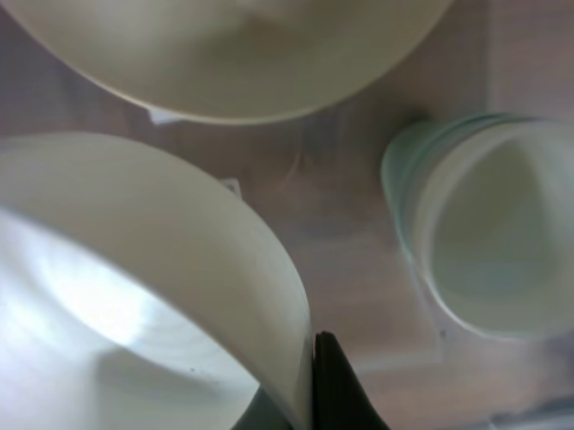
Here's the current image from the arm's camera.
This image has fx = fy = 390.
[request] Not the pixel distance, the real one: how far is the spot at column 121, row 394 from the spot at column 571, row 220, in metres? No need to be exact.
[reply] The distance is about 0.17 m.
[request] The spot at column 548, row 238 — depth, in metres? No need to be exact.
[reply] Around 0.14 m.
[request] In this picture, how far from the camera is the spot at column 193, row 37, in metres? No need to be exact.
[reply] 0.20 m or so.
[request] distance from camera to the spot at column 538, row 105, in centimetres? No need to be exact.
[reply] Somewhere near 23 cm.
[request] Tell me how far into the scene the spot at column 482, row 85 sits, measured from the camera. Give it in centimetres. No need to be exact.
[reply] Close to 23 cm.
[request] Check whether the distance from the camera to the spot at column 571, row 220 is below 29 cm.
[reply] Yes
